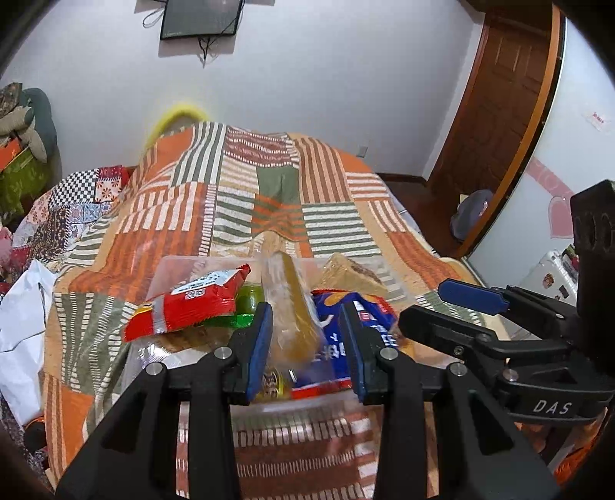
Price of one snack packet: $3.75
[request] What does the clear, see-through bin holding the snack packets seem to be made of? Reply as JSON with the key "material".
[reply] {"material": "plastic"}
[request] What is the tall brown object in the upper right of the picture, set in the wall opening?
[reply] It is a door.
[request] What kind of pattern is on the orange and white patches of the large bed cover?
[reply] Stripes
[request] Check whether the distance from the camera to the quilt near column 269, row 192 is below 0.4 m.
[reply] no
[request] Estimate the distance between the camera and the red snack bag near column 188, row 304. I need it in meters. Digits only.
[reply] 0.131
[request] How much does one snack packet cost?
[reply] One snack packet costs $3.75.
